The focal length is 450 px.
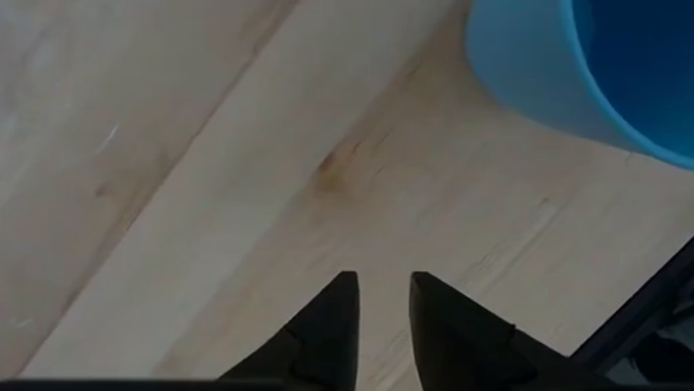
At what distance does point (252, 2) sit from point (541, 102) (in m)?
0.116

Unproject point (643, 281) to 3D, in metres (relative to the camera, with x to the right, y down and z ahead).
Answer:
(0.141, 0.041, 0.210)

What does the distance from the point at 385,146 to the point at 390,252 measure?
0.154 ft

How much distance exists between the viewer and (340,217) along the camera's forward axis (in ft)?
0.642

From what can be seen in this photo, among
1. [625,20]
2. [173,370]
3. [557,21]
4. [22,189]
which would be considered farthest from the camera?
[173,370]

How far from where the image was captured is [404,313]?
20.7 cm

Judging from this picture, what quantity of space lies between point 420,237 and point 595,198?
0.263ft

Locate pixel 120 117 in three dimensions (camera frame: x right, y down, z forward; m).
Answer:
(-0.092, -0.031, 0.183)

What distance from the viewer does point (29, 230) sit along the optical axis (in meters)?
0.190

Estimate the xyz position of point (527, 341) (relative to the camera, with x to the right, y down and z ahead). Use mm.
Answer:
(27, 22, 67)

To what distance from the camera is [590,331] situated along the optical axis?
215 millimetres

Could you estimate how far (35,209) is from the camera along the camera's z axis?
188mm

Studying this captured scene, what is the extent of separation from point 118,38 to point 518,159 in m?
0.169

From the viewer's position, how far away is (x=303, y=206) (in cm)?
19.4

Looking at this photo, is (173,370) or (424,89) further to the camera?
(173,370)

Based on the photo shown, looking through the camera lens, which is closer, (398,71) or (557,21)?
(557,21)

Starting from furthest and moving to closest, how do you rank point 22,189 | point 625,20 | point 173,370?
point 173,370 → point 22,189 → point 625,20

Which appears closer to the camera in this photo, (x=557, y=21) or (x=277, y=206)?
(x=557, y=21)

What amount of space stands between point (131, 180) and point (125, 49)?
5.2 centimetres

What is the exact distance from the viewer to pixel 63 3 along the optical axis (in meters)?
0.173

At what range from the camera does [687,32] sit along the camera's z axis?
0.137 metres

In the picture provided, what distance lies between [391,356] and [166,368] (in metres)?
0.106

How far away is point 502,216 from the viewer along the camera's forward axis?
0.199 m
